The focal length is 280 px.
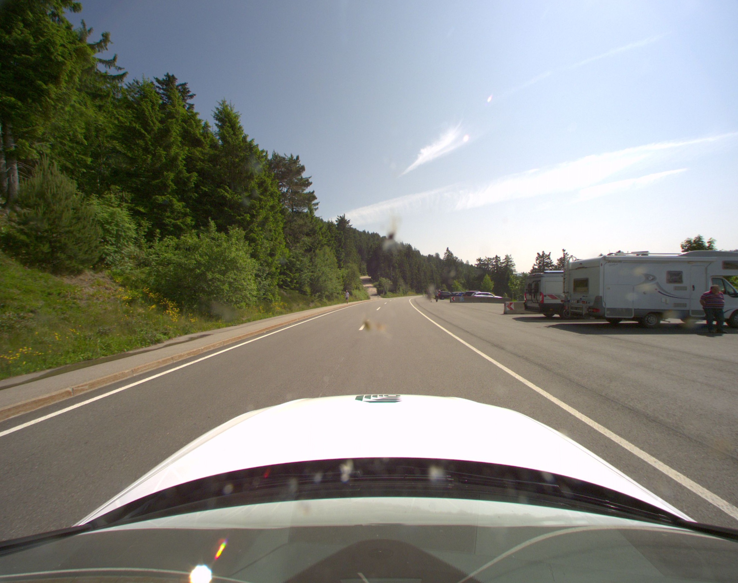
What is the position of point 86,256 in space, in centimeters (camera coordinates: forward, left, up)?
(1021, 1061, 123)

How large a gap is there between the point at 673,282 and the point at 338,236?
46.5 m

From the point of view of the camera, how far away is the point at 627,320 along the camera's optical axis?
11240 mm

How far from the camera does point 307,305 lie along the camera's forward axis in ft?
94.8

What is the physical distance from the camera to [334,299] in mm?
39686

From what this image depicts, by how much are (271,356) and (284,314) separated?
13366 mm

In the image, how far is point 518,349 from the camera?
713 centimetres

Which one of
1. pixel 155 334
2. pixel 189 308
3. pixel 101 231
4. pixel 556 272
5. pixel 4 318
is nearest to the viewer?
pixel 4 318

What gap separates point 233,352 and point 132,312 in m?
5.22

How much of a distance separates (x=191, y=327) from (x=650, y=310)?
1812 centimetres

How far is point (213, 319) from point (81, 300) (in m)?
4.75

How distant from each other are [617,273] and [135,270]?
21.4 m

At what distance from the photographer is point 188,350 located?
6955 mm

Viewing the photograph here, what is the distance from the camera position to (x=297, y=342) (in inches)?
333

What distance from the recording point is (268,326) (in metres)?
12.0

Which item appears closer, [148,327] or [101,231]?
[148,327]

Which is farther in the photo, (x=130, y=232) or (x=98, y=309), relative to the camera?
(x=130, y=232)

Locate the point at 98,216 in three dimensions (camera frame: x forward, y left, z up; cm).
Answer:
(1155, 1152, 302)

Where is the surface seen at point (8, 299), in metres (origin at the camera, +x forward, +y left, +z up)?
(7.09, 9.38, -0.24)

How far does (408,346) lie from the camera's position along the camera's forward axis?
7680mm

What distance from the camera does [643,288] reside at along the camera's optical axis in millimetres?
10867

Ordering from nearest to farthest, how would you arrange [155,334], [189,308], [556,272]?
[155,334]
[189,308]
[556,272]

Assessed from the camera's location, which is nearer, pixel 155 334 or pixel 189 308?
pixel 155 334
